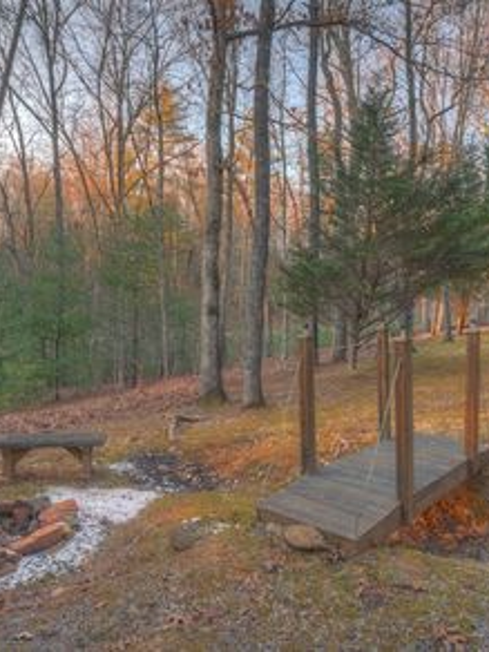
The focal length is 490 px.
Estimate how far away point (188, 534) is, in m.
3.354
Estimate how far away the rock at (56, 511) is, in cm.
395.7
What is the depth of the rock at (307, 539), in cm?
309.8
